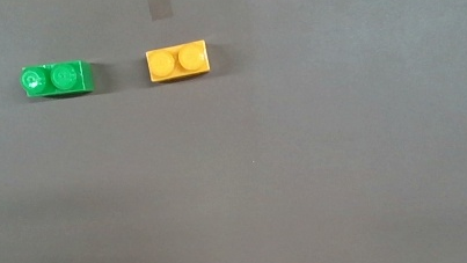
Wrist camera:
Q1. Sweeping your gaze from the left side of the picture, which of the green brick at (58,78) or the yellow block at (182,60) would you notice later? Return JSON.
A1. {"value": "the yellow block"}

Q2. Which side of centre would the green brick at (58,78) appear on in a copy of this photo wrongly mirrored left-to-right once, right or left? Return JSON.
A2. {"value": "right"}

